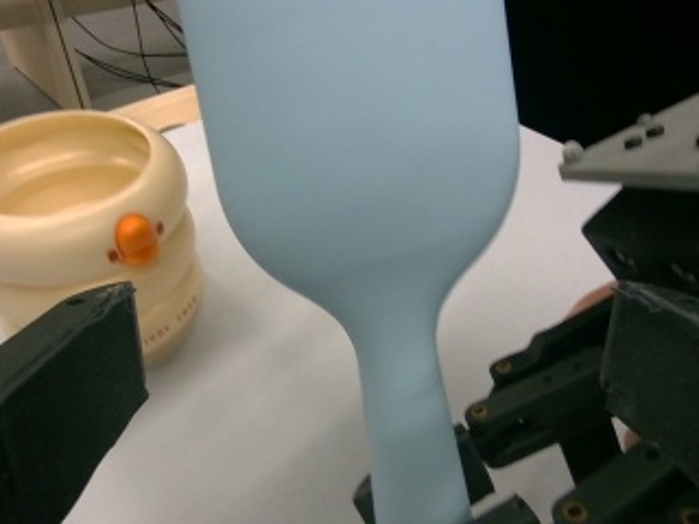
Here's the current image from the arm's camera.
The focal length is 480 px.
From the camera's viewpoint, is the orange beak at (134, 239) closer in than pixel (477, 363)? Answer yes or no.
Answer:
yes
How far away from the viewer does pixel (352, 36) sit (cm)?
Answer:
9.1 cm
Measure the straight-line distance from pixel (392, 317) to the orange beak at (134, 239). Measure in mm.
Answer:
126 mm
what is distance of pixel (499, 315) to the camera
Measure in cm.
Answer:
30.1 cm
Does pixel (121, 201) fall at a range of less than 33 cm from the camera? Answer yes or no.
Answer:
yes
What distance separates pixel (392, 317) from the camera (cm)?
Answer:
11.3 cm
